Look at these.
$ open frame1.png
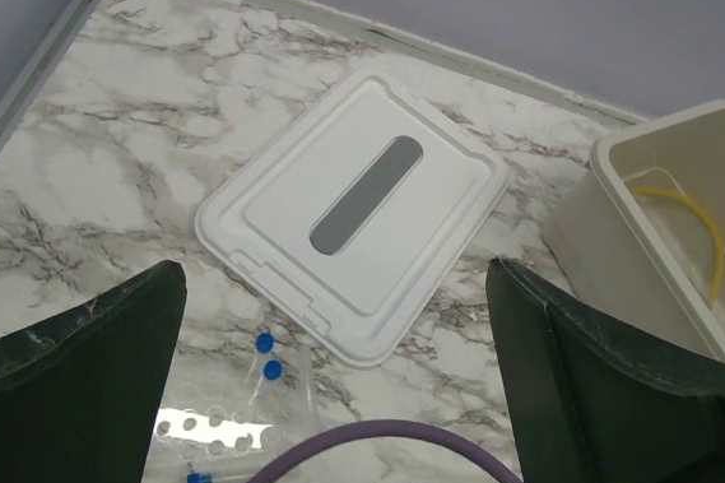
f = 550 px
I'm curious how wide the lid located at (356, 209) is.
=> 21.2 centimetres
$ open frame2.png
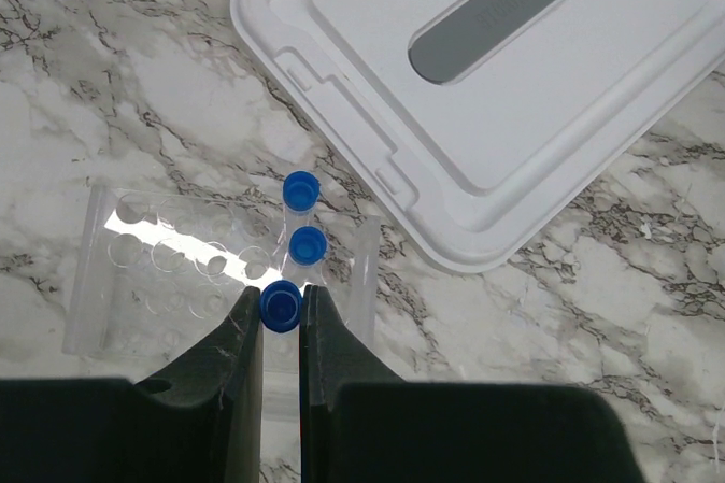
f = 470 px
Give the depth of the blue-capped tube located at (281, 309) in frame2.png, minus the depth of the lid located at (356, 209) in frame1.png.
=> -40.7 centimetres
